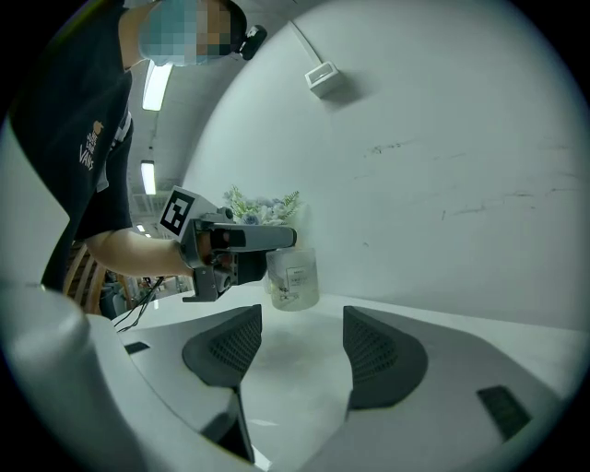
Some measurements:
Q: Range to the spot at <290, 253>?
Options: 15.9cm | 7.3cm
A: 15.9cm
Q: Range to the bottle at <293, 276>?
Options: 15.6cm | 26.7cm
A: 15.6cm
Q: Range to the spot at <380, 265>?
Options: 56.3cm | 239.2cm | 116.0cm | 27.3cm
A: 27.3cm
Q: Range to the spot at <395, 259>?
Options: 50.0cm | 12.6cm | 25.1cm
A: 25.1cm
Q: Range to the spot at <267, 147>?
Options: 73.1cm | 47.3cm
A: 47.3cm
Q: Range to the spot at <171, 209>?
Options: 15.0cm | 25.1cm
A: 15.0cm
